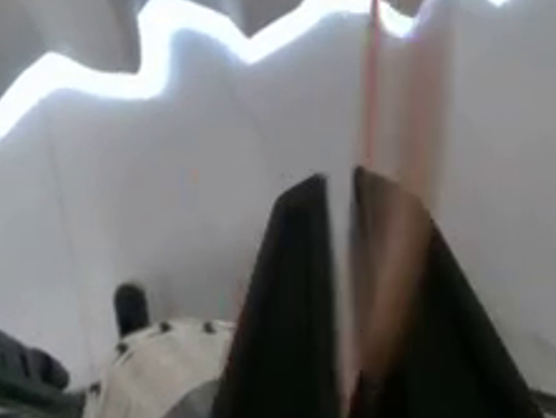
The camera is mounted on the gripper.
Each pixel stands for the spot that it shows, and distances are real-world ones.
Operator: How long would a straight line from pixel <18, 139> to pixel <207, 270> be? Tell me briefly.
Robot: Just about 0.332 m.
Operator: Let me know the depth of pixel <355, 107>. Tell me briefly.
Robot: Approximately 1.183 m.
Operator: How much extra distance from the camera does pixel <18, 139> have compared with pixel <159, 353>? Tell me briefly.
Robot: Roughly 0.488 m.
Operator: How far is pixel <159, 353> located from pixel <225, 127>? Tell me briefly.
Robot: Around 0.555 m, point to point.
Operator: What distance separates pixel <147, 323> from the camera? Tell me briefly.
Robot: About 1.048 m from the camera.
